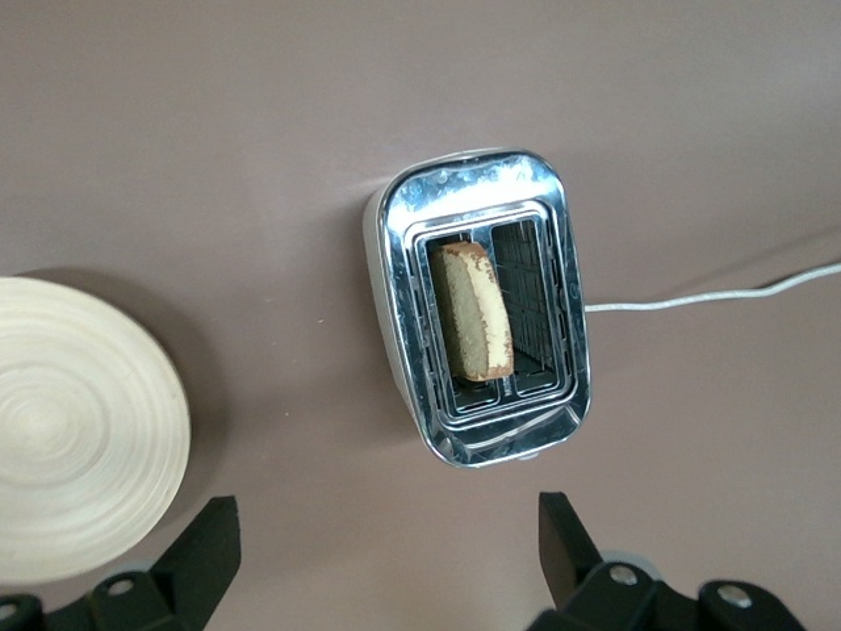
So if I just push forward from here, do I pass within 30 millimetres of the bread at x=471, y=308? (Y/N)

N

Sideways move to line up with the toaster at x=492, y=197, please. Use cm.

Right: 6.4 centimetres

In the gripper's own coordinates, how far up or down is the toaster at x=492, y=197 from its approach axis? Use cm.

Up: 12.3 centimetres

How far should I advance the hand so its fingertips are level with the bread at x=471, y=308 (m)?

Around 0.208 metres

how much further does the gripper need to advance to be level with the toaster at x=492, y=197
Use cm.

Around 23.3 centimetres

